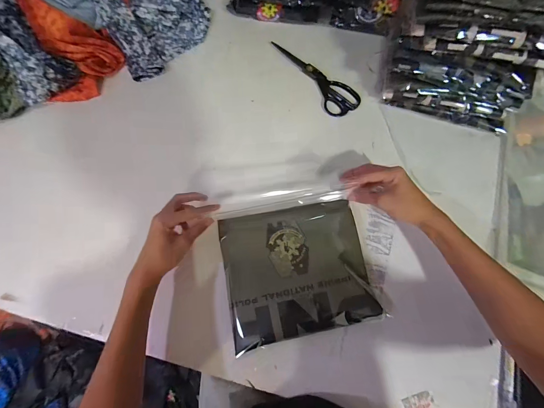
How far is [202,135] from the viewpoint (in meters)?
0.550

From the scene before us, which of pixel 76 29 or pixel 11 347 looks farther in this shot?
pixel 11 347

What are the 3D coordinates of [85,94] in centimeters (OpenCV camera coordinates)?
(-38.9, -22.8, 56.4)

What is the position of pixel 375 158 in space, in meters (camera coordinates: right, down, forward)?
(0.200, -0.087, 0.520)

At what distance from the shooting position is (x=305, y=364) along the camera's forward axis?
0.403 metres

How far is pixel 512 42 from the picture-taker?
1.275ft

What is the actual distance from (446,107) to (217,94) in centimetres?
45.1

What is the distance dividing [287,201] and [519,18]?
41.4 centimetres

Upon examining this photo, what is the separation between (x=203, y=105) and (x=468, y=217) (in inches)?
21.57

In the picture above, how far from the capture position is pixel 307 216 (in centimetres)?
45.3

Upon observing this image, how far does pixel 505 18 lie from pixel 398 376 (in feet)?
1.723

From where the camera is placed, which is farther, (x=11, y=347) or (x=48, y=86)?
(x=11, y=347)

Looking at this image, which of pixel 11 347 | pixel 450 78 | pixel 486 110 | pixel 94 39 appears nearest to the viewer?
pixel 450 78

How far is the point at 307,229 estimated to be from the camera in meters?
0.445

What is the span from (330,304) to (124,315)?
280 mm

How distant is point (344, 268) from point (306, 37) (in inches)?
20.39

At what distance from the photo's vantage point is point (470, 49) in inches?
16.09

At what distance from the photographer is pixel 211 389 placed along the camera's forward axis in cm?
45.5

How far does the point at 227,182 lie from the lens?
53.0cm

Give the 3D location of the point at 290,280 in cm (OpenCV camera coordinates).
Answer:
(2.8, 11.7, 41.3)

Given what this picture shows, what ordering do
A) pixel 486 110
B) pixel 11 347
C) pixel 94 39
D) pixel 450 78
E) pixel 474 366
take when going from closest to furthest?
pixel 474 366 < pixel 450 78 < pixel 486 110 < pixel 94 39 < pixel 11 347

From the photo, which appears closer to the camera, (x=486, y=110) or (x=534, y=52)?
(x=534, y=52)

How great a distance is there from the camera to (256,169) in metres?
0.545
